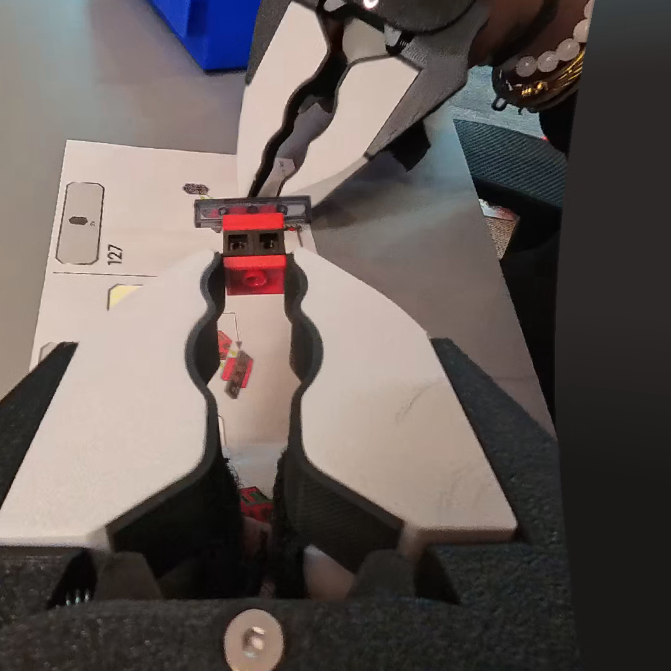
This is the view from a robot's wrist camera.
The camera sees the red-and-black sub-assembly near (253,247) at a depth of 12.9 centimeters.
Measured in 3D, the distance from point (492,401) to the red-and-black sub-assembly near (253,247) is 7.0 centimeters.
The actual distance between point (425,377) and point (354,184) is close to 22.9 centimeters.
Relative to the camera, point (511,271) sits at a depth of 31.1 centimeters.
Between point (132,162) and point (492,401), the one that comes first in depth is point (492,401).
Point (132,162) and point (144,78) are 8.4 centimeters apart.
The z-distance from the camera to point (486,363) is 25.0 centimeters.
